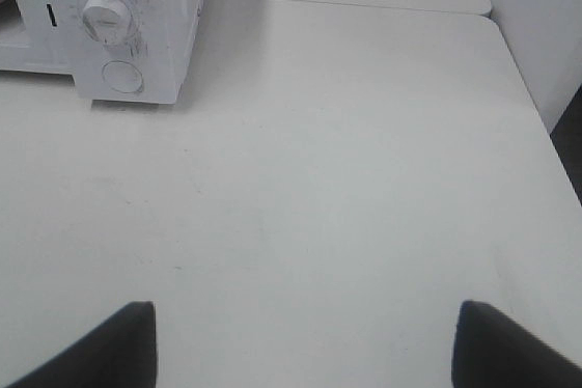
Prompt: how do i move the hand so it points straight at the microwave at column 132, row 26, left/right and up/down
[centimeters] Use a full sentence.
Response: For a straight-on approach to the microwave at column 132, row 26, shift the end effector 14.0cm to the left and 5.5cm up.

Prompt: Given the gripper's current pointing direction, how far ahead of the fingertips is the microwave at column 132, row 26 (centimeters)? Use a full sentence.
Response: Depth-wise, along the approach, the microwave at column 132, row 26 lies in front of the fingers by 36.8cm.

